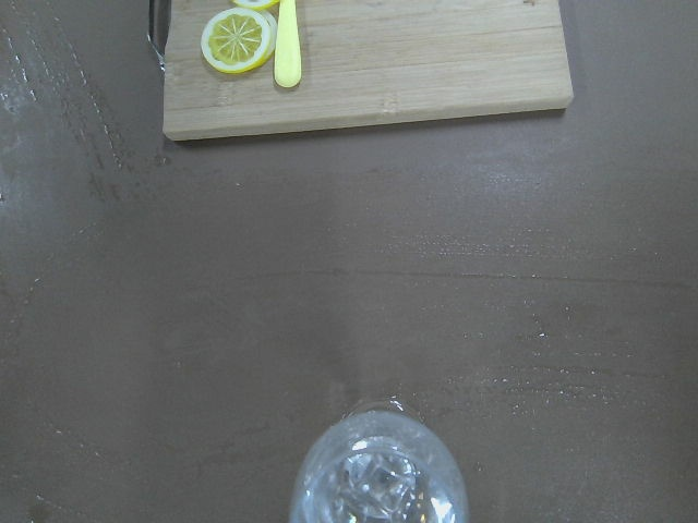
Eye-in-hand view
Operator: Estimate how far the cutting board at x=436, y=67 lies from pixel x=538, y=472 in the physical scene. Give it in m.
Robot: Approximately 0.316 m.
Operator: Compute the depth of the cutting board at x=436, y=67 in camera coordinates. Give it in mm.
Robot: The camera is 407 mm from the cutting board at x=436, y=67.
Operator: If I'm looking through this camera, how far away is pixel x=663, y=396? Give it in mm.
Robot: Roughly 359 mm.
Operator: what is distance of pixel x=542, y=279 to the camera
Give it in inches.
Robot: The depth is 15.0 in.
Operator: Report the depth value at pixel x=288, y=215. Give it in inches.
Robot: The depth is 16.0 in.
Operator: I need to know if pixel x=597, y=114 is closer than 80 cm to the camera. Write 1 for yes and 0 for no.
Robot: 1
